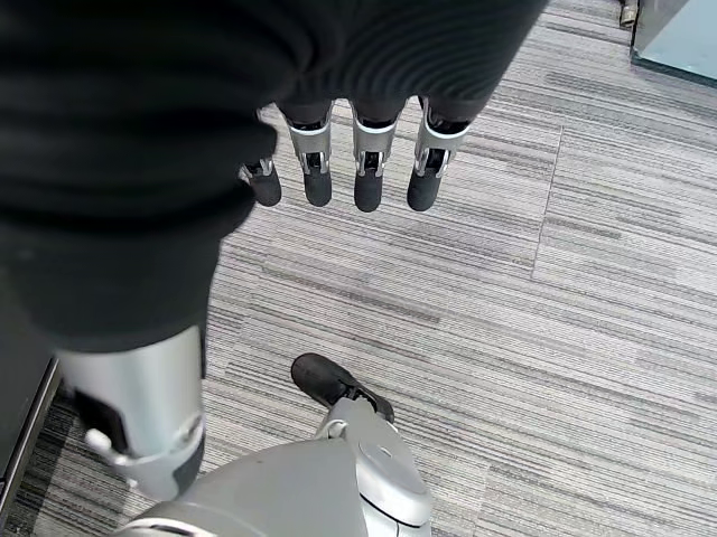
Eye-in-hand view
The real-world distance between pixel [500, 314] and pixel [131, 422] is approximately 0.58 m.
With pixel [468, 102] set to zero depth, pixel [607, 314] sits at 0.47 m.
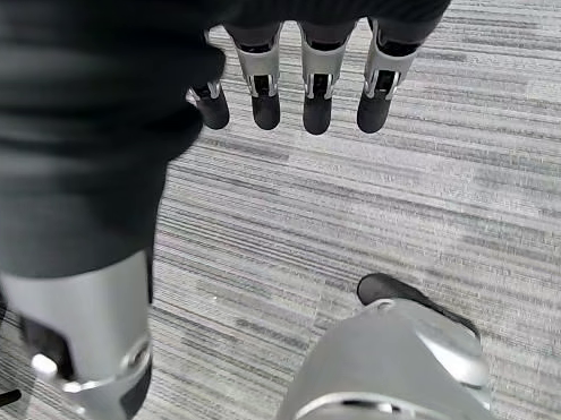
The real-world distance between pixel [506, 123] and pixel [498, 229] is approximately 0.16 m.
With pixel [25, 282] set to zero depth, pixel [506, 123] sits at 0.48 m.
